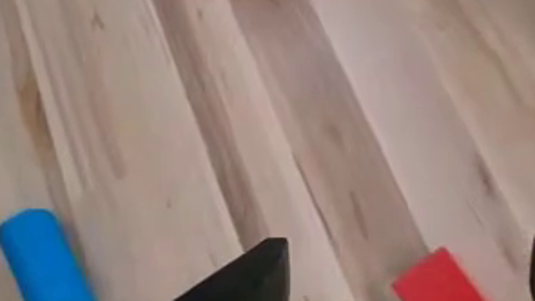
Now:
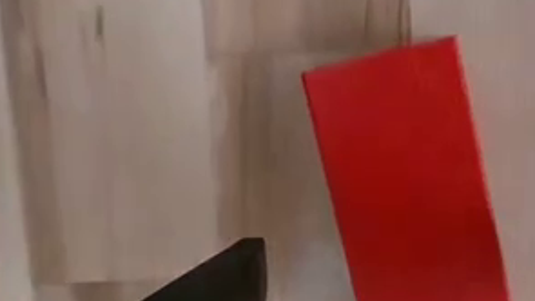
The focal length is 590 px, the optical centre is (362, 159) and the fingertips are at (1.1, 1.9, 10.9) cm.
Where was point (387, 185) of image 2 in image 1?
out of view
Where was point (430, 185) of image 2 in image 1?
out of view
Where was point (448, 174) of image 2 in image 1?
out of view
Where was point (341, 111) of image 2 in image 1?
[413, 291]
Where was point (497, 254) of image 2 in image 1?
out of view
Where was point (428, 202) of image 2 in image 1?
out of view
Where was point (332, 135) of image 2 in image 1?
out of view
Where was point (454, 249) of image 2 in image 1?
out of view
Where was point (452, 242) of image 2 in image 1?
out of view
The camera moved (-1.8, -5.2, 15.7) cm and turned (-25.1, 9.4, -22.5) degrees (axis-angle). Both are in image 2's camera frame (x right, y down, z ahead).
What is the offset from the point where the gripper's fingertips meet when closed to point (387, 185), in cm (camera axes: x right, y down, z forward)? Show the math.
Same point in image 1: out of view, so can't triangulate
Depth by eye ≈ 11.2 cm
Right of the camera = (x - centre x) * depth / focal length = (387 - 362) * 11.2 / 590 = 0.5 cm
Down from the camera = (y - centre y) * depth / focal length = (185 - 159) * 11.2 / 590 = 0.5 cm
Offset = (right, down, depth) - fingertips = (0.5, 0.5, 11.2) - (1.1, 1.9, 10.9) = (-0.6, -1.4, 0.3) cm
Between the fingers? maybe
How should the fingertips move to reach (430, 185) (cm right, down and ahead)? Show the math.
Same point in image 1: out of view, so can't triangulate
Depth by eye ≈ 11.2 cm
Right of the camera = (x - centre x) * depth / focal length = (430 - 362) * 11.2 / 590 = 1.3 cm
Down from the camera = (y - centre y) * depth / focal length = (185 - 159) * 11.2 / 590 = 0.5 cm
Offset = (right, down, depth) - fingertips = (1.3, 0.5, 11.2) - (1.1, 1.9, 10.9) = (0.2, -1.4, 0.3) cm
Between the fingers? maybe
